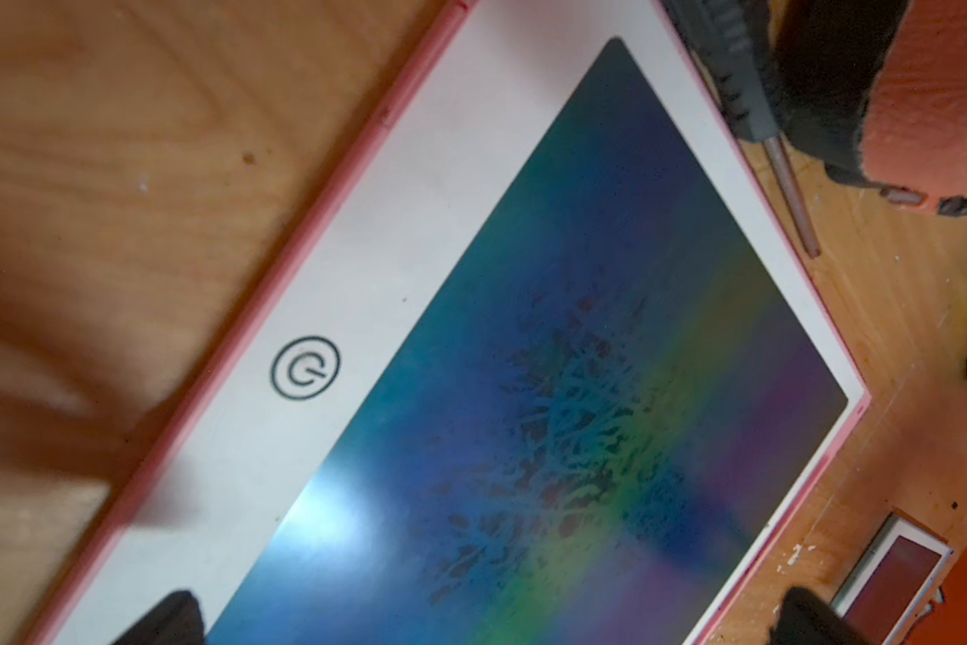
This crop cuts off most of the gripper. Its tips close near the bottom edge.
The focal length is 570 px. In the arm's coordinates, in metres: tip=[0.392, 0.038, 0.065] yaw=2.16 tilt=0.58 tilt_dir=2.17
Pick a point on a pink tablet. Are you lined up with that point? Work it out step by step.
Pink tablet: at (527, 398)
Spot straight below the gripper: (380, 465)
Gap right in the picture ≈ 0.039 m
Gap up in the picture ≈ 0.001 m
Picture right, in the arm's axes = (cos(yaw), sin(yaw)) = (cos(2.16), sin(2.16)) = (-0.556, 0.831)
Picture up, in the arm's axes = (-sin(yaw), cos(yaw)) = (-0.831, -0.556)
Move = gap right × picture right + gap up × picture up = 0.039 × (-0.556, 0.831) + 0.001 × (-0.831, -0.556) = (-0.023, 0.032) m
Goal = tip + move = (0.392, 0.038) + (-0.023, 0.032) = (0.369, 0.070) m
Length of the move = √((-0.023)² + 0.032²) = 0.039 m
Lined up (within 0.02 m)? 0.039 ≥ 0.02, so no
